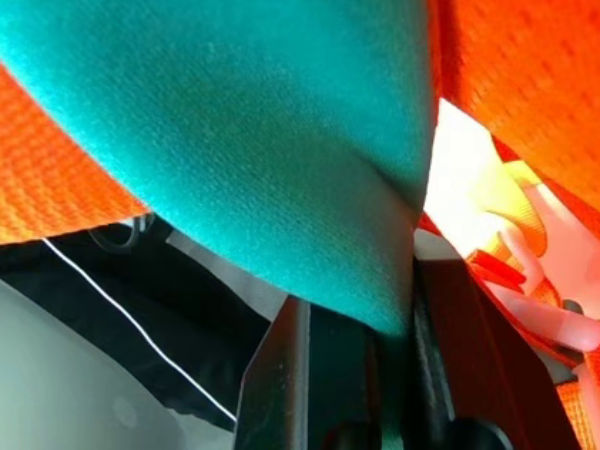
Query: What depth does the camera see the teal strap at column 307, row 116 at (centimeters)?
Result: 6 cm
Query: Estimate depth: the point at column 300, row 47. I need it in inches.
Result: 2 in
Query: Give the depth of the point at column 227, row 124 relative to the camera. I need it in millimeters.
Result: 60 mm
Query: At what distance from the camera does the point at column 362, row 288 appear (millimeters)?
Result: 66 mm
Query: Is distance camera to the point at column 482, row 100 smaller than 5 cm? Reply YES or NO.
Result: NO
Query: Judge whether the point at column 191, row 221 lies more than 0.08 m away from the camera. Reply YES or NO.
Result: NO
